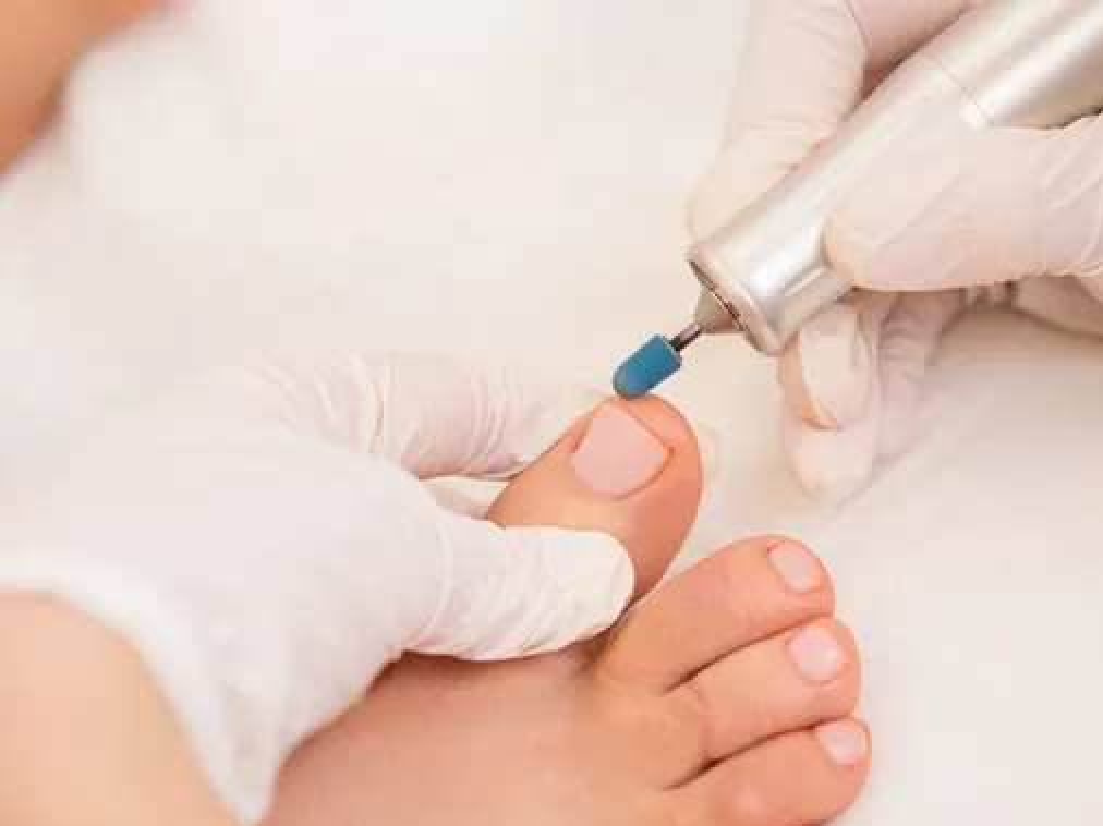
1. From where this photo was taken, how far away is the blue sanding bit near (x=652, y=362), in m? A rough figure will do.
0.28 meters, roughly.
